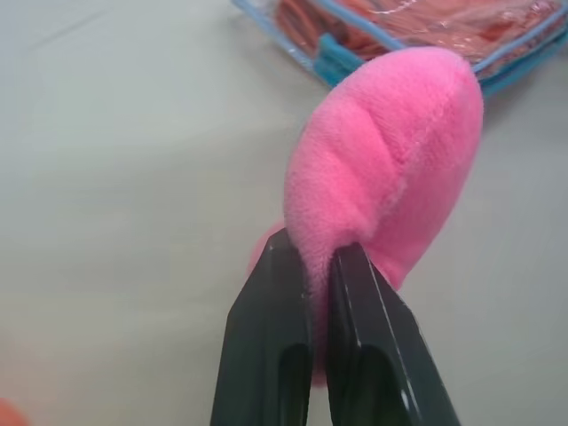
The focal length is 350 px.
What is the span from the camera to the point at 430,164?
8.3 cm

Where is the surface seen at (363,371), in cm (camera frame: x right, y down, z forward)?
(1.4, 2.7, 5.9)

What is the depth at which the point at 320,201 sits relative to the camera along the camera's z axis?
71 millimetres

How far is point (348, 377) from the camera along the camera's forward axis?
0.061m

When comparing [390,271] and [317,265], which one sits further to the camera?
[390,271]

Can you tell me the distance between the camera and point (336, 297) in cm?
6.4

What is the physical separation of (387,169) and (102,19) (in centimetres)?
28.0

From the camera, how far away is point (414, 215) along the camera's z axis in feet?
0.295

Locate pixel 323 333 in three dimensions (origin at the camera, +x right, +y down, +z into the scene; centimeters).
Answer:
(0.8, 2.3, 6.9)

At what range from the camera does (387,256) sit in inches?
3.70

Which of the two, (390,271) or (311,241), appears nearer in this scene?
(311,241)

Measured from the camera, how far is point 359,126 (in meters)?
0.076

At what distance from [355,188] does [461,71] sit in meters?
0.041

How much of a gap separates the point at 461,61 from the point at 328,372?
0.080 metres

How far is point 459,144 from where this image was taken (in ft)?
0.282

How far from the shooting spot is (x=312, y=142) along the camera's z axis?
0.255 ft

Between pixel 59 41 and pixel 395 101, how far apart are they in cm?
27.3

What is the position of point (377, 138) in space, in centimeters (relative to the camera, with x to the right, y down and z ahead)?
(2.0, -1.7, 7.7)

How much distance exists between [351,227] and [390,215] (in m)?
0.016

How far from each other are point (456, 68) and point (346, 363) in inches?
2.84
